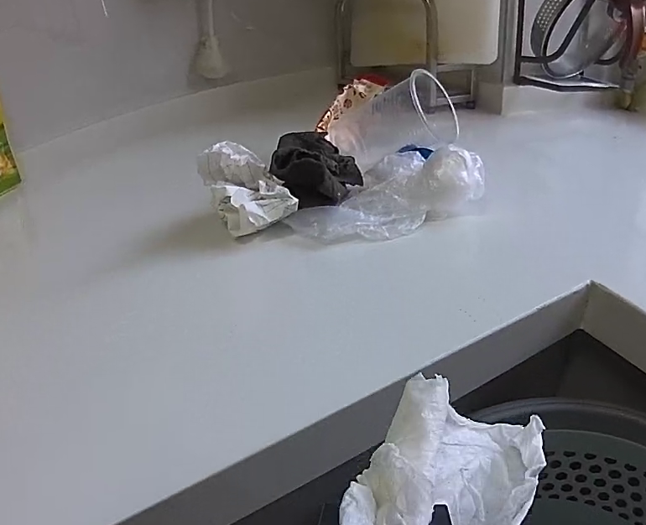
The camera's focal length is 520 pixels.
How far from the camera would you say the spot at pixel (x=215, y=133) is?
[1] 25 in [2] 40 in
[1]
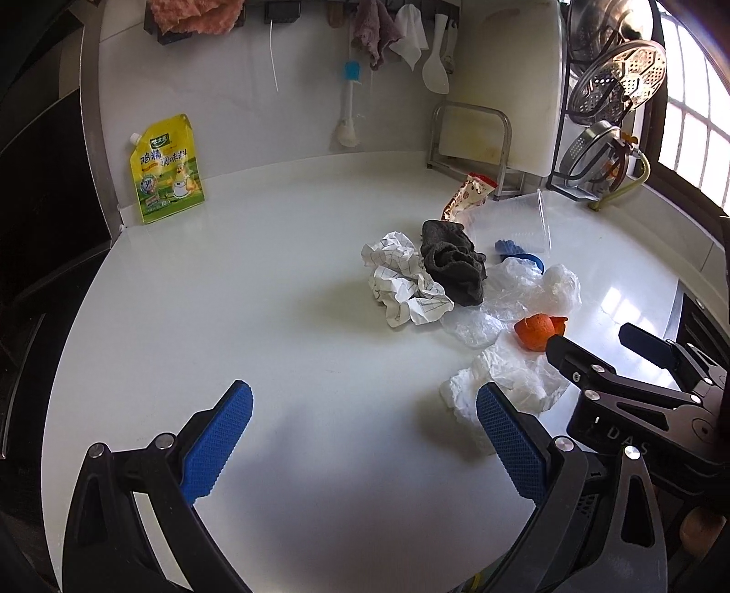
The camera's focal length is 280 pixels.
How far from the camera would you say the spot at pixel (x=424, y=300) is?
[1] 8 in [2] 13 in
[1]
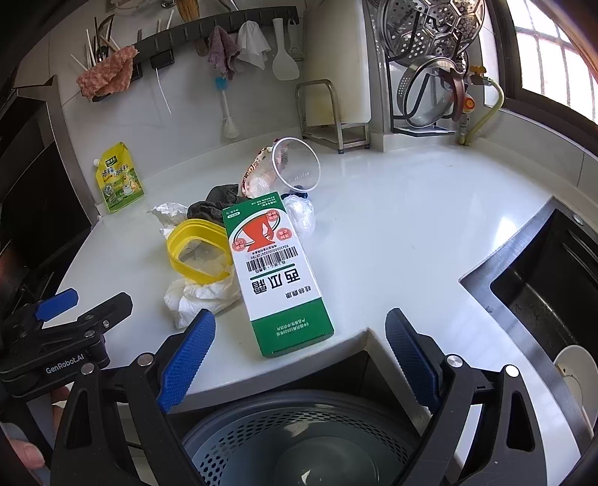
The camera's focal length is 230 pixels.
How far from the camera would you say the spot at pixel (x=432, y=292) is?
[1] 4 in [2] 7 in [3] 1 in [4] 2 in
[2]
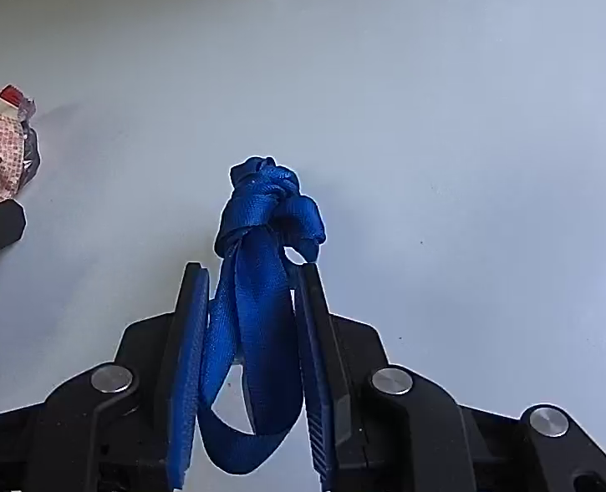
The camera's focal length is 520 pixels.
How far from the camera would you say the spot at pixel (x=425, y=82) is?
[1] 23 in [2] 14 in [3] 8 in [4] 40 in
[3]
